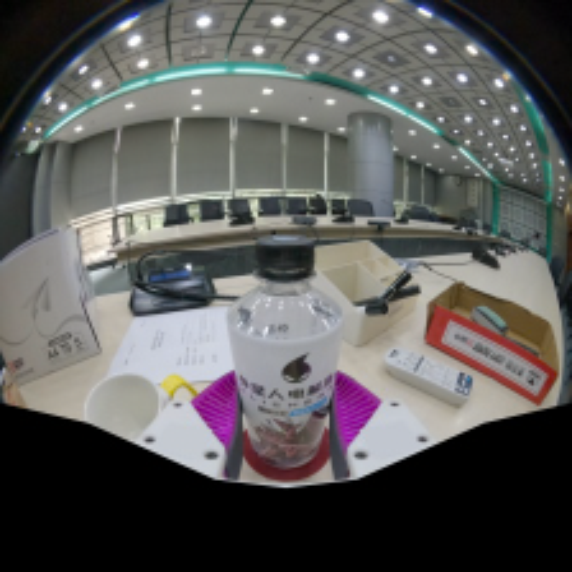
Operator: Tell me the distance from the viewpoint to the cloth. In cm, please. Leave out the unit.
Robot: no cloth visible
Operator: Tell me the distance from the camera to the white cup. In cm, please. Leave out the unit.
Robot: 13.9
